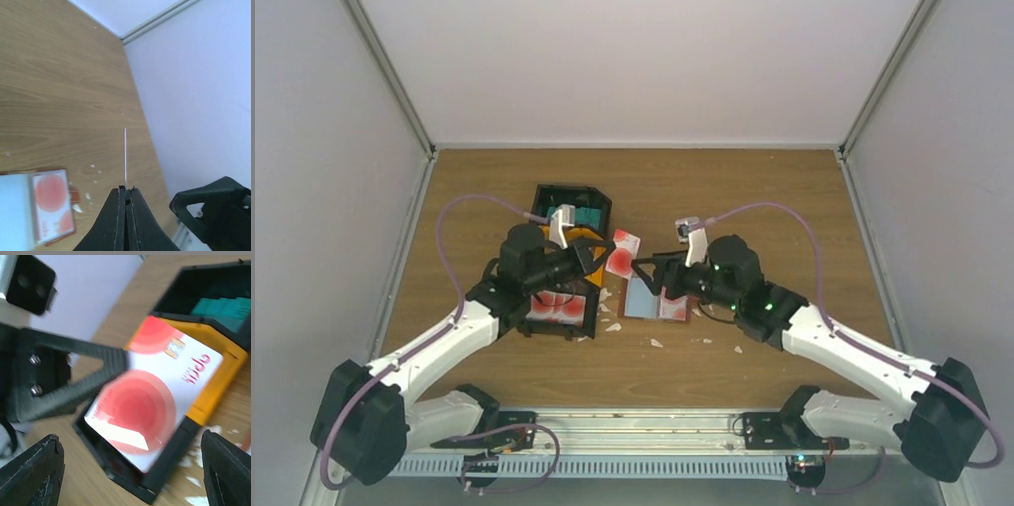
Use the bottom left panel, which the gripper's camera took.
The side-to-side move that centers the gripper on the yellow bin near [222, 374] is 0.12 meters to the right.
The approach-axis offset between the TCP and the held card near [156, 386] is 0.05 meters.
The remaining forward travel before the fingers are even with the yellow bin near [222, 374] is 0.20 meters.
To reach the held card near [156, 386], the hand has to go right.
